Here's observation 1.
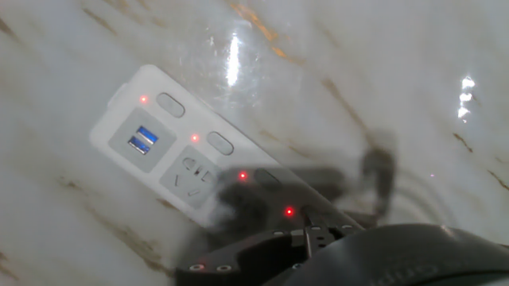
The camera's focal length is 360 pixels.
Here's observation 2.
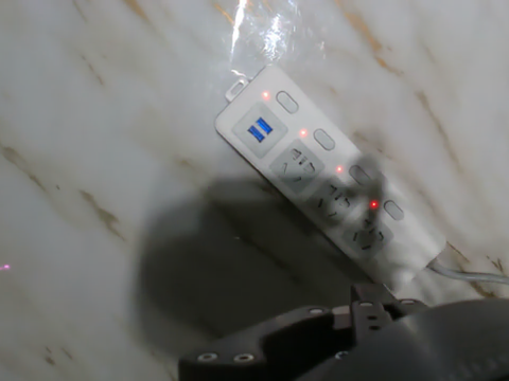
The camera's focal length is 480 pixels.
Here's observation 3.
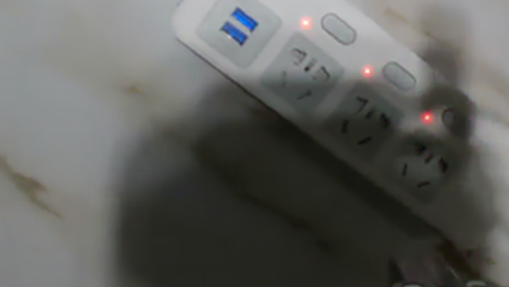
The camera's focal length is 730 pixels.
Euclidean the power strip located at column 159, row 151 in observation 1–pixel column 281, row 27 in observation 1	13.1 cm.
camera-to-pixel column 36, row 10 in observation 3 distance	40.4 cm.
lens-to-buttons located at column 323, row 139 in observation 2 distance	38.1 cm.
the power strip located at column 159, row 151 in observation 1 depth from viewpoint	24.6 cm.
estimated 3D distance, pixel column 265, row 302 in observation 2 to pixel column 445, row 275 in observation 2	16.9 cm.
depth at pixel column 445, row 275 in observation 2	43.4 cm.
